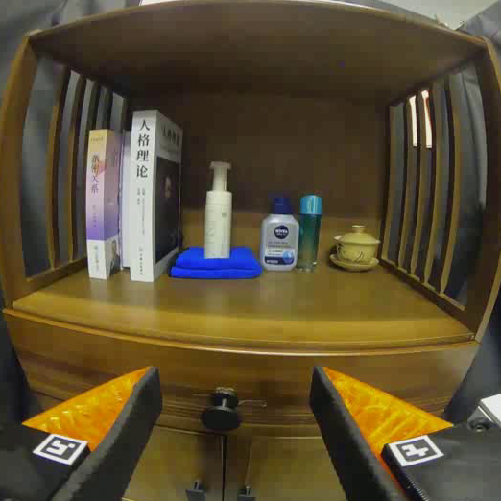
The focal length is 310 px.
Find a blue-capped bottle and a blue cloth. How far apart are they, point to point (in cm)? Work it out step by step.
Blue-capped bottle: pixel (311, 203), depth ≈ 48.4 cm
Blue cloth: pixel (239, 266), depth ≈ 45.4 cm
Difference in the image plane ≈ 15.8 cm
Depth difference = 48.4 - 45.4 = 3.0 cm
Distance = sqrt(difference in the image plane^2 + depth difference^2) = sqrt(15.8^2 + 3.0^2) = 16.1 cm
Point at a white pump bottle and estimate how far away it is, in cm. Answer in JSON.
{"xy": [218, 213], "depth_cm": 49.1}
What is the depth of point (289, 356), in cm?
26.1
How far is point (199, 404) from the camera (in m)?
0.28
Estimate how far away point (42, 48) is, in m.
0.26
